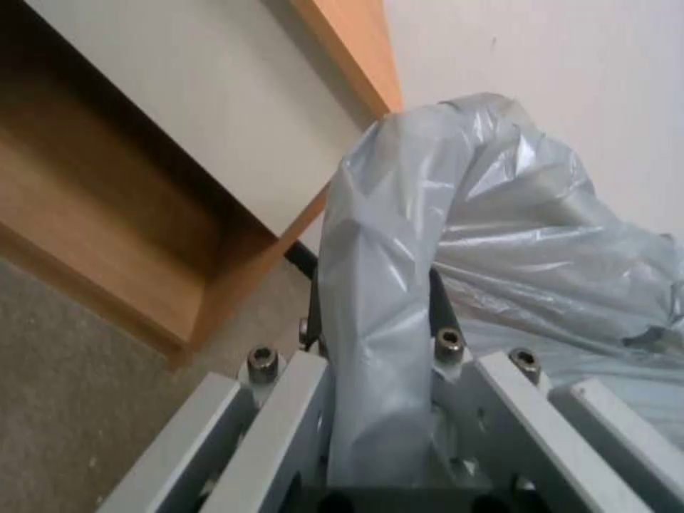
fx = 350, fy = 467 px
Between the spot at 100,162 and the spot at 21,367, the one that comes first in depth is the spot at 21,367.
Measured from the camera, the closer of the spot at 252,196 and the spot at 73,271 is the spot at 252,196.
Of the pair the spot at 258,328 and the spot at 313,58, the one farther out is the spot at 258,328.
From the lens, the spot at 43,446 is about 411 mm away.
